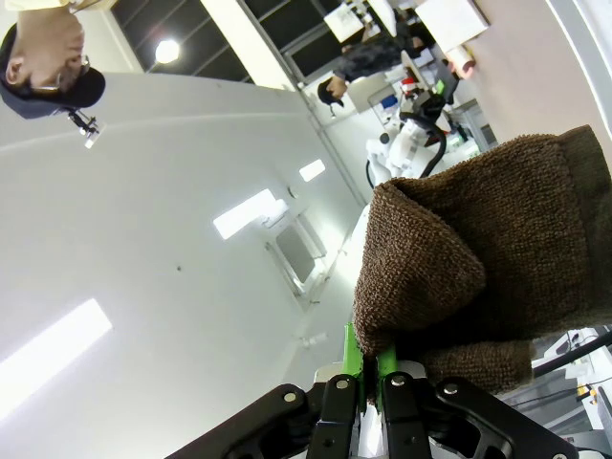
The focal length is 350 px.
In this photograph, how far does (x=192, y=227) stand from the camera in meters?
2.328

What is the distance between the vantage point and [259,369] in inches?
88.31

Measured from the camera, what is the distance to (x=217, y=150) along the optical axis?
2.997 meters

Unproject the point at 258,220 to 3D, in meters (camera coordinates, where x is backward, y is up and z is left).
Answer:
(-3.076, 0.175, 0.375)

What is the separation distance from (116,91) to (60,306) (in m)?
1.649

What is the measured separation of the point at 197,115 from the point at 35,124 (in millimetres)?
1650

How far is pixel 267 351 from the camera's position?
7.860ft

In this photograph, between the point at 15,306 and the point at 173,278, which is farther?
the point at 173,278

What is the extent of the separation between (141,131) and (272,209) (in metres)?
1.490

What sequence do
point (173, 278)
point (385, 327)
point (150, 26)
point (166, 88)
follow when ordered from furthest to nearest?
point (150, 26) → point (166, 88) → point (173, 278) → point (385, 327)

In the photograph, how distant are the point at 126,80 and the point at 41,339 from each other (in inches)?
80.19

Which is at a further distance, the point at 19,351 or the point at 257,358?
the point at 257,358

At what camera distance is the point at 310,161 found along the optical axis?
4907mm

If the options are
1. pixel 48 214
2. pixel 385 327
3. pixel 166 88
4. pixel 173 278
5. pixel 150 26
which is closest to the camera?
pixel 385 327

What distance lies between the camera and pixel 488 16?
452mm

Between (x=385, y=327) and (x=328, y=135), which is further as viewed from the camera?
(x=328, y=135)

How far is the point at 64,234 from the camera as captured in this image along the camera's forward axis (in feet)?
4.807

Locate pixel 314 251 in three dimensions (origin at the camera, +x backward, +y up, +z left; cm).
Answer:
(-369.6, -11.5, -14.0)

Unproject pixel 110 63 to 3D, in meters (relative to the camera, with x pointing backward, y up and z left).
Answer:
(-4.998, 3.138, 3.385)

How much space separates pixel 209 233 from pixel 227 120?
1.499 m

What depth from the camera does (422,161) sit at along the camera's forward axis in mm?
1015

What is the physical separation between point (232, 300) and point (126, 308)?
33.15 inches

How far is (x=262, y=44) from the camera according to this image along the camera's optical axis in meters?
5.599
